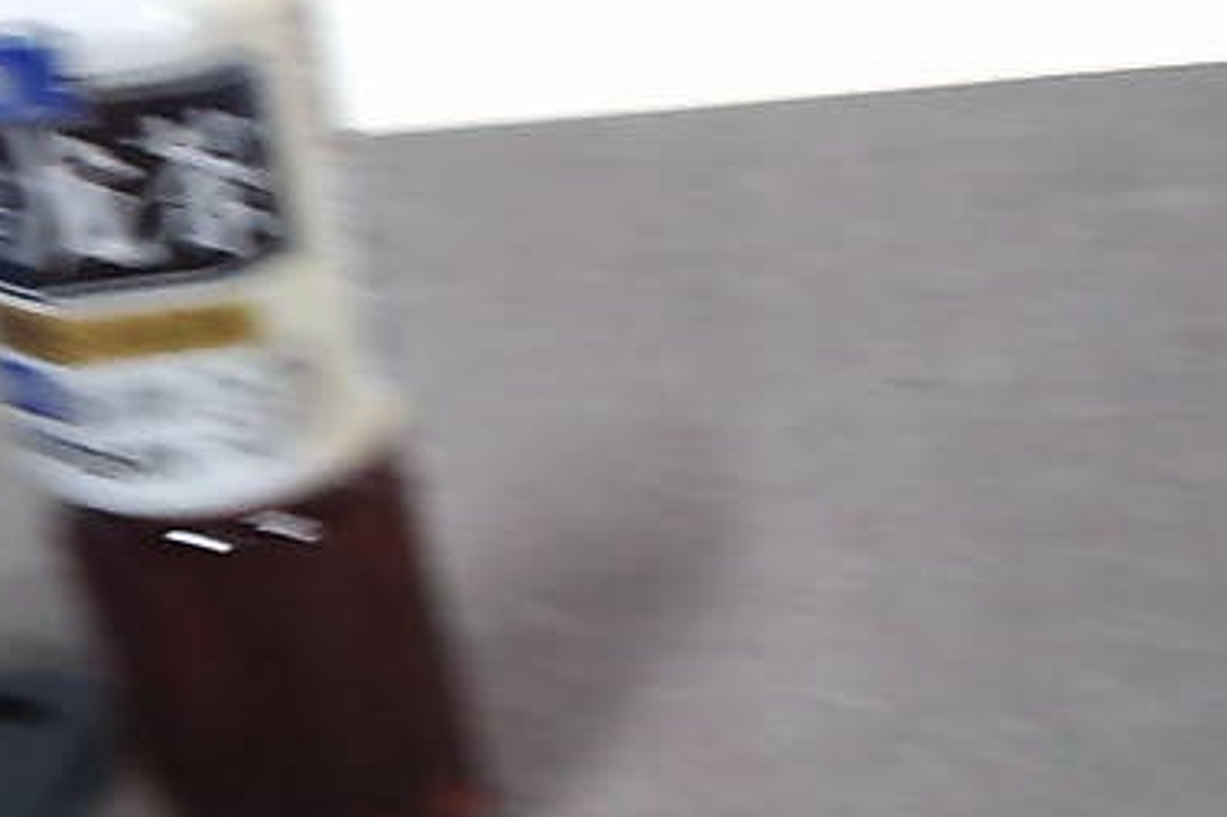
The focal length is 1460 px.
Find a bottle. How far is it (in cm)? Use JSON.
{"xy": [96, 37], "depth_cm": 18.4}
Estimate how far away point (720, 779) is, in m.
0.304
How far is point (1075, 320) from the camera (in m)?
0.458
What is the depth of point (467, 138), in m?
0.662
